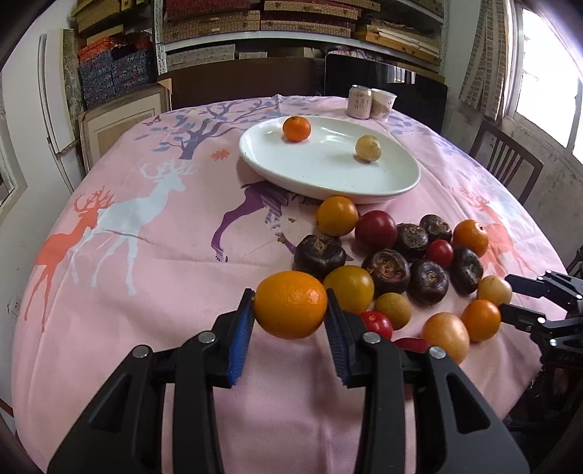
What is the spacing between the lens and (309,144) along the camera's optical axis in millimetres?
340

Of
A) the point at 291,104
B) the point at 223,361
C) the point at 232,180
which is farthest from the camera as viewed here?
the point at 291,104

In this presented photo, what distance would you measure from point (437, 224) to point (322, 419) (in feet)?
0.692

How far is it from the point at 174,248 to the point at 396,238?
0.204 metres

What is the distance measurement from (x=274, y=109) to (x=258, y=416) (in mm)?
606

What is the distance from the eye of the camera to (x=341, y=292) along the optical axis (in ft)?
0.458

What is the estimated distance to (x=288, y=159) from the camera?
0.301 m

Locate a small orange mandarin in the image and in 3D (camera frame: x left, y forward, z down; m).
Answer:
(296, 128), at (-0.014, 0.329, -0.179)

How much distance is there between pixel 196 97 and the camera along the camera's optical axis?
976 millimetres

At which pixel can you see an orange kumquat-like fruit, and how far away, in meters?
(291, 305), 0.098 meters

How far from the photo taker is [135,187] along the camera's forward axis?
0.837 feet

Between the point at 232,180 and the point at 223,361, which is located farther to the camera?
the point at 232,180

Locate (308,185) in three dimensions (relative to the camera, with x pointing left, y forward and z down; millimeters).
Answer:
(-19, 205, -51)

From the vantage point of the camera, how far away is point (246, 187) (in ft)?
0.853

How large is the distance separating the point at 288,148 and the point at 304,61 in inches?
42.42

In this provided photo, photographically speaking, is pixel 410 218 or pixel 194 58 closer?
pixel 410 218

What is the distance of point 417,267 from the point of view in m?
0.165

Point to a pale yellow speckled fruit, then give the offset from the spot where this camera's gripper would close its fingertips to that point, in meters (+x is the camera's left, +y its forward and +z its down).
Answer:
[368, 148], offset (-0.117, 0.161, -0.168)

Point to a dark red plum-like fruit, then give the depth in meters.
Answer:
(376,230), 0.179 meters

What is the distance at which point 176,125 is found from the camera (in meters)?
0.453

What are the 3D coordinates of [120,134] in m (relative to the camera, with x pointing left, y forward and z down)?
(0.952, 0.902, -0.600)

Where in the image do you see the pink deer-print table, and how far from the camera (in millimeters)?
(153, 255), 181 millimeters
